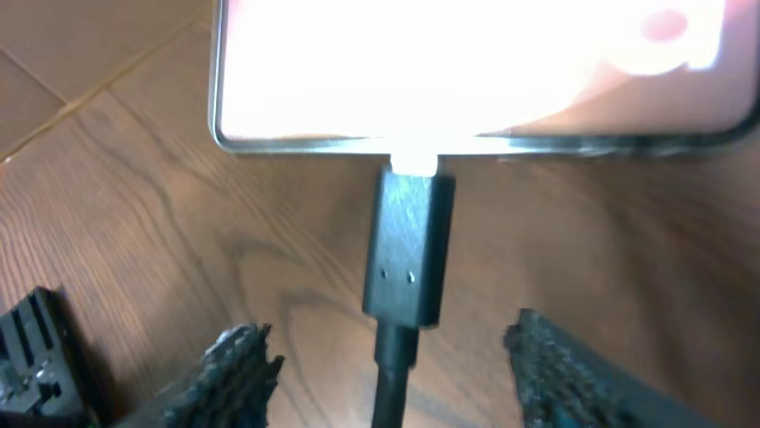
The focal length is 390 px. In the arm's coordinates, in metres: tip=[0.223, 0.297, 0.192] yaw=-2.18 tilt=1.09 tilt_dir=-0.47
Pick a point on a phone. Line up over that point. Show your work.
Phone: pixel (349, 76)
Where the gripper would land: below the image
Offset right in the image ≈ 0.013 m
Offset up in the image ≈ 0.022 m
Image right, in the arm's axes = (cos(yaw), sin(yaw)) = (cos(-2.18), sin(-2.18)) = (-0.572, -0.820)
Image up, in the arm's axes = (-sin(yaw), cos(yaw)) = (0.820, -0.572)
Move = offset right × image right + offset up × image up = 0.013 × (-0.572, -0.820) + 0.022 × (0.820, -0.572) = (0.011, -0.023) m
Goal = tip + move = (0.223, 0.297) + (0.011, -0.023) = (0.234, 0.274) m
Length of the move = √(0.011² + (-0.023)²) = 0.025 m
Lined up before the move (within 0.02 m)? 0.025 ≥ 0.02, so no
